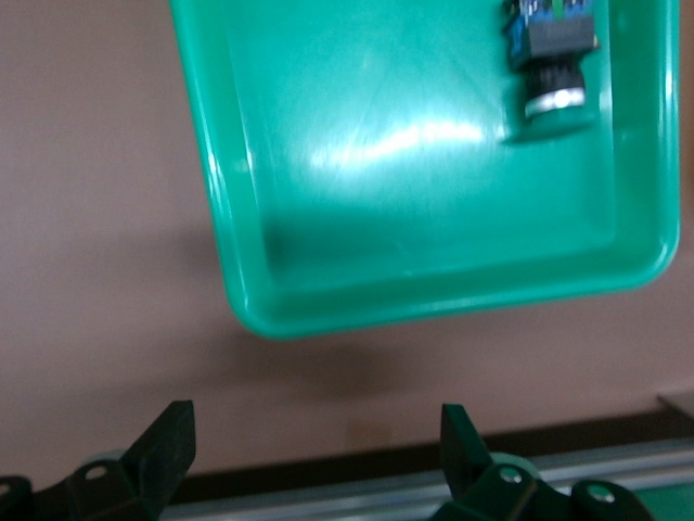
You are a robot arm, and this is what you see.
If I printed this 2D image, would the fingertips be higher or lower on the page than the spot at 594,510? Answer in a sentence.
In the 2D image, the fingertips appear higher than the spot at 594,510.
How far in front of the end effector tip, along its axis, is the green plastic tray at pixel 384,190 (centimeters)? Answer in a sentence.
Along the tool axis, the green plastic tray at pixel 384,190 sits beyond the tool tip by 9.5 cm.
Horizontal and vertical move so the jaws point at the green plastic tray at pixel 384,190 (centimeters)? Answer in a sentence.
The planar move that aligns the end effector with the green plastic tray at pixel 384,190 is 3.2 cm to the right and 9.2 cm up.
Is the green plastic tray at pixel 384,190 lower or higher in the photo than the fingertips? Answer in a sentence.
The green plastic tray at pixel 384,190 is higher in the photo.
